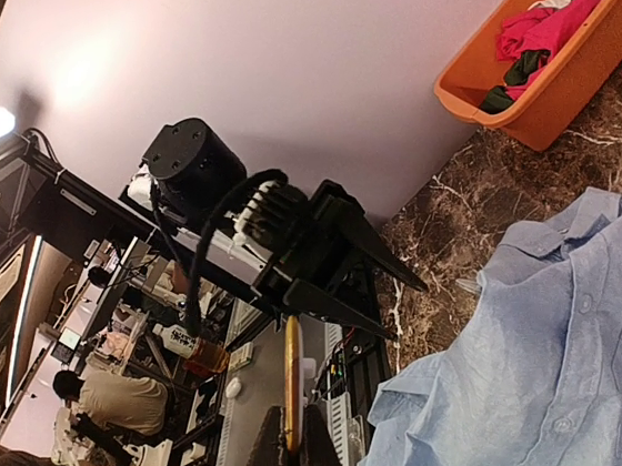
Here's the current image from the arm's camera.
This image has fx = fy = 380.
Please determine how far apart point [132, 323] and point [333, 20] are. Give it in cm. A rough figure will do.
=> 353 centimeters
If I'm looking through this camera, how far away is point [74, 371] (cm)? A rough figure will do.
=> 275 centimeters
Let me know the depth of point [561, 382]. Give it in cm. A rough figure will do.
=> 18 centimeters
Need depth of point [61, 29] from the camera. Give it in cm. A rough figure will do.
=> 56 centimeters
Note to self: check how much farther point [132, 323] is from the camera than point [258, 364]. Give it in cm. A rough figure will do.
=> 252 centimeters
